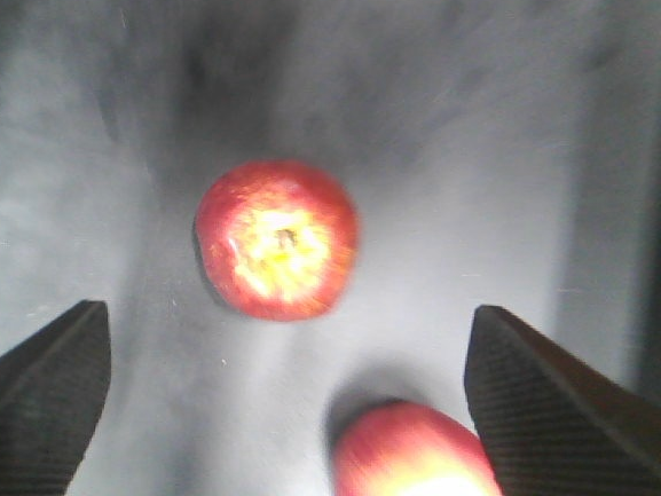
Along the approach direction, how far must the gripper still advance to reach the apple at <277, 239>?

0.102 meters

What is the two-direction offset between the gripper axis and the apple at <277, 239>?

left: 0.007 meters / down: 0.024 meters

